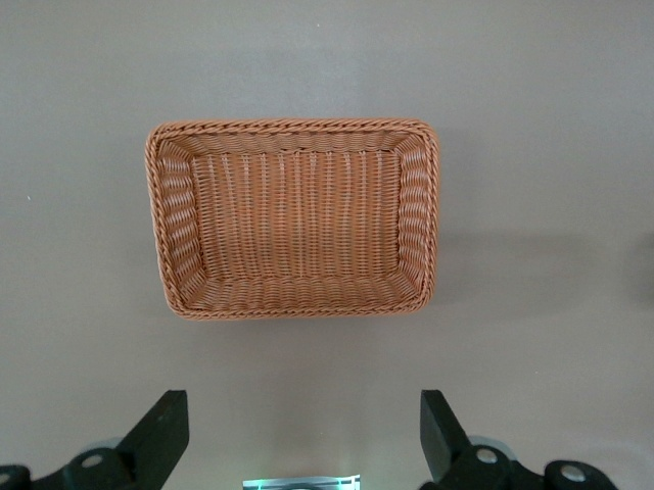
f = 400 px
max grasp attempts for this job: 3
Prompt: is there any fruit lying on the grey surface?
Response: no, there's no fruit on the surface.

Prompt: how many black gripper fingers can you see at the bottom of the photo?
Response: there are two black gripper fingers.

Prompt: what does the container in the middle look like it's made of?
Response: it looks like woven wicker or rattan.

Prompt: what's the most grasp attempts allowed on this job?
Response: the limit is 3 grasp attempts.

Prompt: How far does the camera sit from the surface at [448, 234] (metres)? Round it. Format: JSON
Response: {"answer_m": 0.55}

